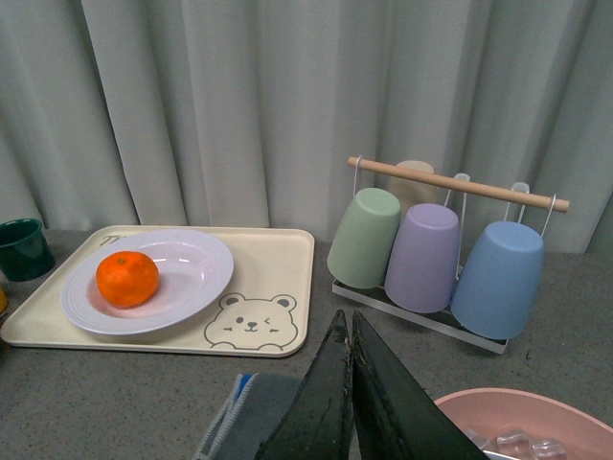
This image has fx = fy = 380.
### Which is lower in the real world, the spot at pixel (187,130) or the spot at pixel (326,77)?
spot at pixel (187,130)

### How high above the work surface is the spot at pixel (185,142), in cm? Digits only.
17

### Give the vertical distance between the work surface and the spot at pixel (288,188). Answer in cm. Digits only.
9

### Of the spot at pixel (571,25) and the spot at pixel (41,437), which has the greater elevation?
spot at pixel (571,25)

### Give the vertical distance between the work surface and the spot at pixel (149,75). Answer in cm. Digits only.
27

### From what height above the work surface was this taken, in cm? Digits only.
35

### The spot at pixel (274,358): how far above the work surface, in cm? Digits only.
0

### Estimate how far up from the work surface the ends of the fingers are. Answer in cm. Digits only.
28

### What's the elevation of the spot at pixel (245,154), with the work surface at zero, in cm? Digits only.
16

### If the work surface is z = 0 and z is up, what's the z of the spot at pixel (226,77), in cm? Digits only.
27

